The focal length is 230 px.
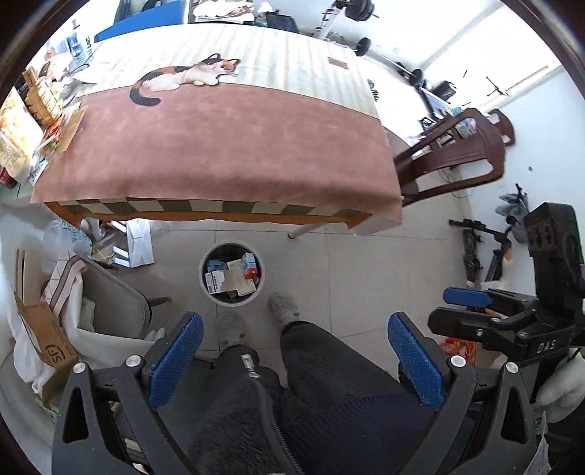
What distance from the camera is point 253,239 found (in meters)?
1.061

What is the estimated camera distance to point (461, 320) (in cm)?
10.4

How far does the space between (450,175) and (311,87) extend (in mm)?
2231

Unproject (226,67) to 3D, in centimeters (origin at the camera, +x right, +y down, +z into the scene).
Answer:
(-16.2, -43.7, 39.1)

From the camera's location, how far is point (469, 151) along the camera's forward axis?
2.227 ft

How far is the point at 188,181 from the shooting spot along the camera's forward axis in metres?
0.341

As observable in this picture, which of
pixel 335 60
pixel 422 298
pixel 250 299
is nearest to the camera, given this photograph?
pixel 335 60

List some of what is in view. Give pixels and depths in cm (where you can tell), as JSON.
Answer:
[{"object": "open brown cardboard box", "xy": [48, 340]}, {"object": "round white trash bin", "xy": [231, 246], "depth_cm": 79.4}, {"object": "pale tiled floor", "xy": [366, 263], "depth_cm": 123.3}, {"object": "dark wooden chair", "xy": [457, 154], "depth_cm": 74.2}]

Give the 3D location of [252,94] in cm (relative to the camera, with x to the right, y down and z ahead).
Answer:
(-9.0, -34.0, 40.2)

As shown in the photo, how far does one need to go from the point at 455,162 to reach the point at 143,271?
1.525 m

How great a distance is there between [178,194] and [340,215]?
1.307 ft

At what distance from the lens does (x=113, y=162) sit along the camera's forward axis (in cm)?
29.7

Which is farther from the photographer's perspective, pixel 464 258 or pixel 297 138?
pixel 464 258

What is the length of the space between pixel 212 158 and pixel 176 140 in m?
0.087

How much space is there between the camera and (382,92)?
1.796 metres

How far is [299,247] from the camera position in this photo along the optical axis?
112.6cm

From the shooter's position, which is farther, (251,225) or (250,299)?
(251,225)

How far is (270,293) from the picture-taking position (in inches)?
40.89
